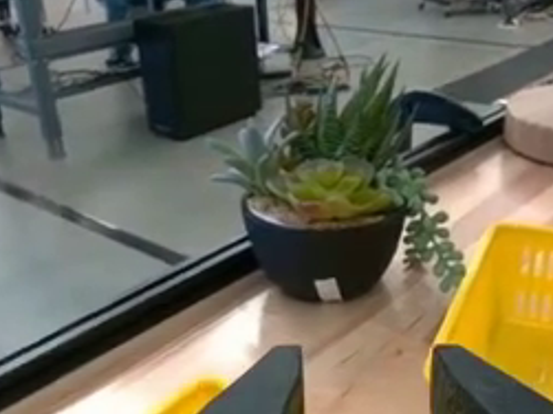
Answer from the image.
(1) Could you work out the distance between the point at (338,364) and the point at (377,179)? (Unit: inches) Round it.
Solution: 5
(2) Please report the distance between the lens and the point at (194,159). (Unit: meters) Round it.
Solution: 3.36
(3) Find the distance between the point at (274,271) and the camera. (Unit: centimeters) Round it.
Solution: 43
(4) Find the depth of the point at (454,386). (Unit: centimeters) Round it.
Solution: 9
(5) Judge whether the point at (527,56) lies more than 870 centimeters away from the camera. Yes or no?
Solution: No
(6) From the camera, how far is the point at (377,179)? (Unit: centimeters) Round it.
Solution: 43
